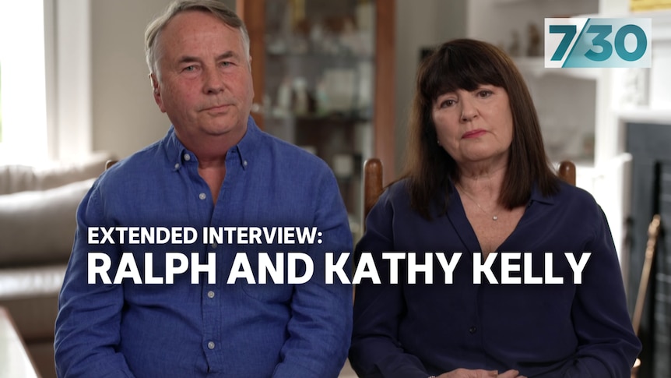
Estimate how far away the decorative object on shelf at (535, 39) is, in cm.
348.8
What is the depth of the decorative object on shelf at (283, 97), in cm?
377.5
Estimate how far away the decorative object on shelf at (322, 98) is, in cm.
388.3
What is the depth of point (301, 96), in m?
3.84
